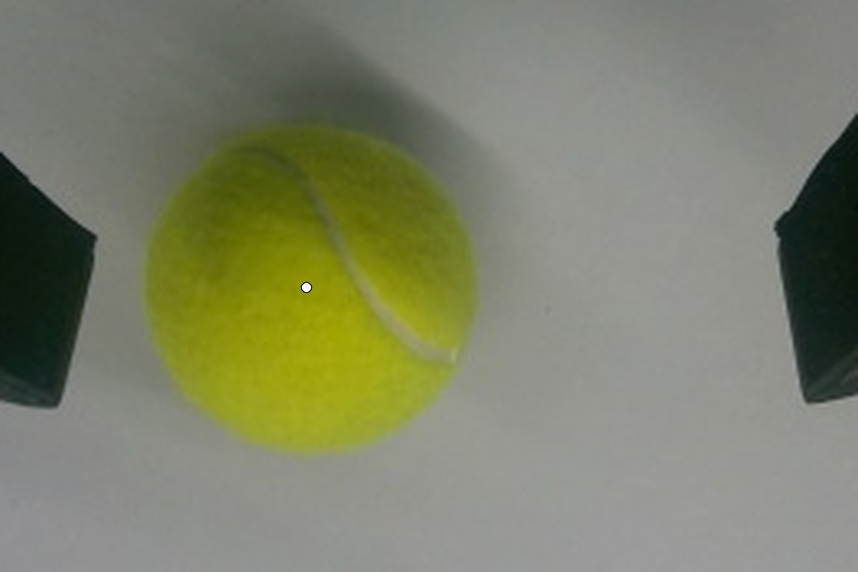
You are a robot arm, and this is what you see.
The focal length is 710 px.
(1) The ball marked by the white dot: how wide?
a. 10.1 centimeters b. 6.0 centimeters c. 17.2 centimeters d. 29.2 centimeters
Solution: b
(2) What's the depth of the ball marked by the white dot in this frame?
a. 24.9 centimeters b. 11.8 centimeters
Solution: b
